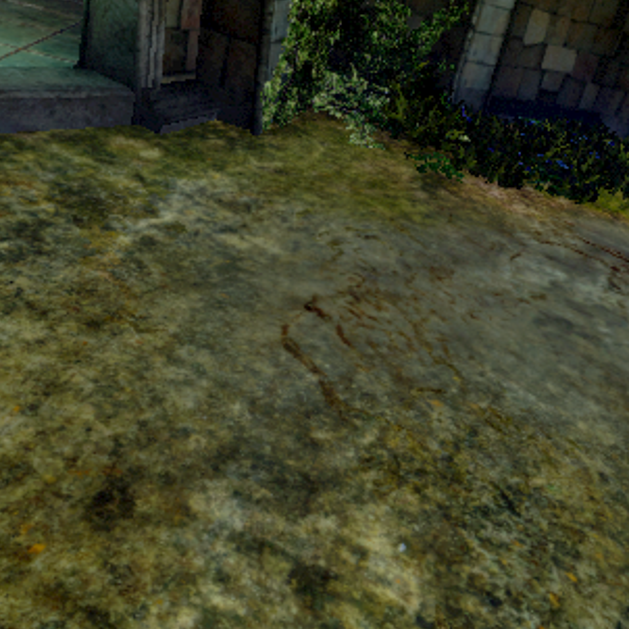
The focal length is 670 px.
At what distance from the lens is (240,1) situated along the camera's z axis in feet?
20.1

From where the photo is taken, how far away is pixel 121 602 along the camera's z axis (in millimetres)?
2123

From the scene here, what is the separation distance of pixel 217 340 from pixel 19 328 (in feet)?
3.00

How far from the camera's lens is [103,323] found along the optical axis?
10.7 feet

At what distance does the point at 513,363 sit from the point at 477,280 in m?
0.99

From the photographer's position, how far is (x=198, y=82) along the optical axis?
6579mm

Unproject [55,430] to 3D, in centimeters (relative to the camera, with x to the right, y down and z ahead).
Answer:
(-99, 43, 263)

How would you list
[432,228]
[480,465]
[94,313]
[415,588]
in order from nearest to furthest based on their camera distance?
1. [415,588]
2. [480,465]
3. [94,313]
4. [432,228]

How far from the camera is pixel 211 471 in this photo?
264 centimetres

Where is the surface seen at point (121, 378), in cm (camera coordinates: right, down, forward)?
(-84, 26, 296)

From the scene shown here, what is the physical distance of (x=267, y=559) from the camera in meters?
2.38

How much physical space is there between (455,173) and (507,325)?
2.74m

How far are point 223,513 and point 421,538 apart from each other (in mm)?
763

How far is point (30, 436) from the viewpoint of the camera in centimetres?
257

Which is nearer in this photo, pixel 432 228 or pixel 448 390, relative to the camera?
pixel 448 390

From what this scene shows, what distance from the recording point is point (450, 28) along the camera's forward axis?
28.8 ft

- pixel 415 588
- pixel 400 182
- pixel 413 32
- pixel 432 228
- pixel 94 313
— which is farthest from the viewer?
pixel 413 32

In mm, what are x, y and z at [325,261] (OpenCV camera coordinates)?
(79, -372, 4437)

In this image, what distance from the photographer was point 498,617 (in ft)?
7.84

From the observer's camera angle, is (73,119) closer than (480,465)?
No

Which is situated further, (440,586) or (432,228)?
(432,228)

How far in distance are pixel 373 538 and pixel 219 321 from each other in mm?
1472

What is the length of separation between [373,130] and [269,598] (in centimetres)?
564
